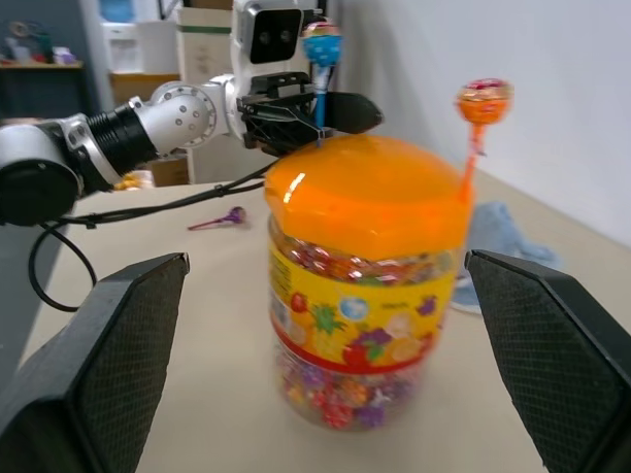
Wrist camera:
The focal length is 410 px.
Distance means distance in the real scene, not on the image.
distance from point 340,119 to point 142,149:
17.6 cm.
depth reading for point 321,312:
26.2 cm.
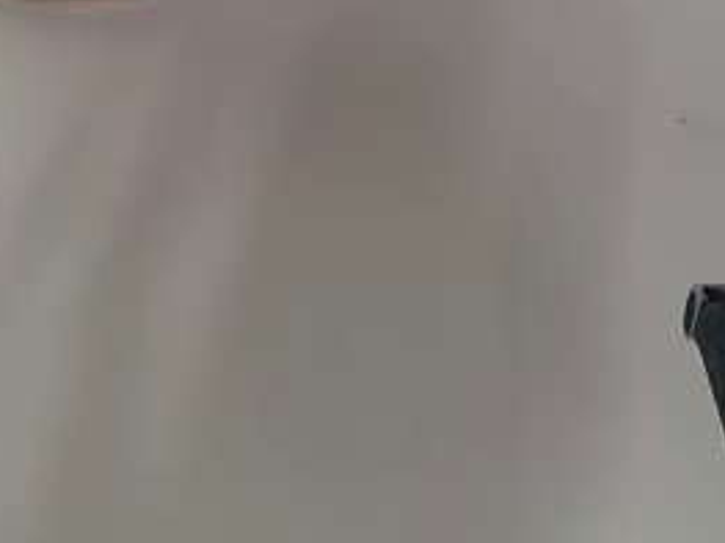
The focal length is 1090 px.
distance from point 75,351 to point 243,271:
3.9 cm.
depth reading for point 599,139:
25.5 cm.
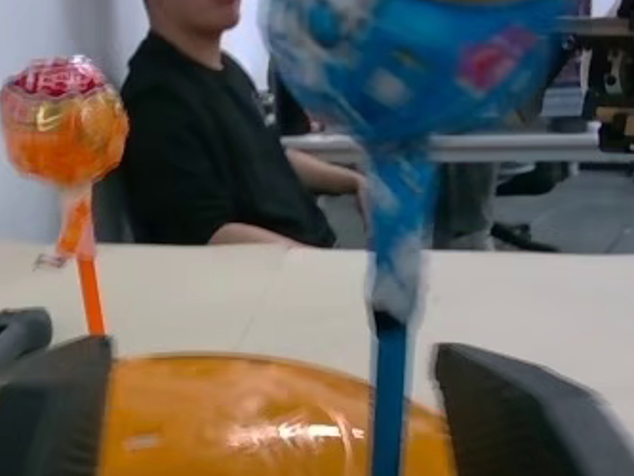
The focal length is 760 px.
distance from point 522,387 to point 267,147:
113.9 cm.
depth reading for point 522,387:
8.2 cm.
